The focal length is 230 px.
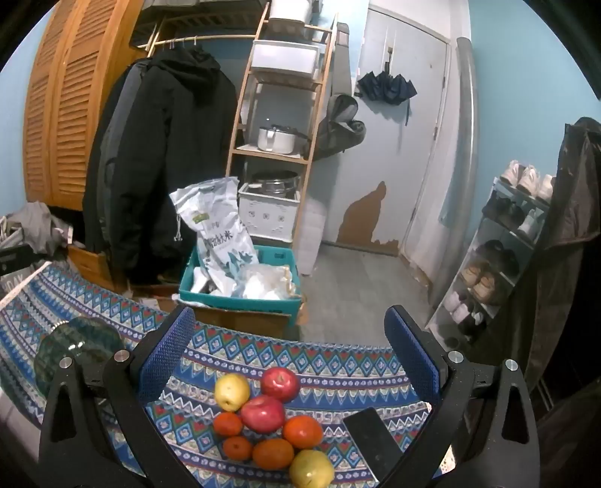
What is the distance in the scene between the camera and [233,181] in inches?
27.38

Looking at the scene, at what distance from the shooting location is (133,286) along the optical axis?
0.85 m

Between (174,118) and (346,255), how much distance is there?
145.2 cm

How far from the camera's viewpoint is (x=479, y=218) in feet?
3.35

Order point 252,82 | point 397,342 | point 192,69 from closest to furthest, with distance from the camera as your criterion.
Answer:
point 397,342
point 192,69
point 252,82

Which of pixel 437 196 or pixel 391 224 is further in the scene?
pixel 391 224

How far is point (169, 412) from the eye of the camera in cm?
27.1

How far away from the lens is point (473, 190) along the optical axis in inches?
41.60

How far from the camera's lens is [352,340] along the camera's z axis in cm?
97.7

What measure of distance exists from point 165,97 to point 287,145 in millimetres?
475

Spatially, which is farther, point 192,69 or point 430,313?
point 430,313

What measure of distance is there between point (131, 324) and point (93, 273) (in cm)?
69.2

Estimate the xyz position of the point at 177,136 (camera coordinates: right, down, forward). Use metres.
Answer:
(-0.347, -0.328, 0.597)

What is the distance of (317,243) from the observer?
4.208ft

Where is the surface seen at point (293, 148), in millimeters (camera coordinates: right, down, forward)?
(10, -367, 846)

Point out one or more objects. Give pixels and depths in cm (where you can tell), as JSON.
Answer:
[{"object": "plate", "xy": [80, 347]}, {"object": "yellow apple", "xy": [232, 392], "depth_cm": 30.4}, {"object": "red apple", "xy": [280, 384], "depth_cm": 34.1}, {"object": "yellow-green fruit", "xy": [311, 469]}, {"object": "black phone", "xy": [370, 441]}]

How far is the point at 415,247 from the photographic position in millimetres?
1677

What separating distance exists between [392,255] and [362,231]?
36.6cm
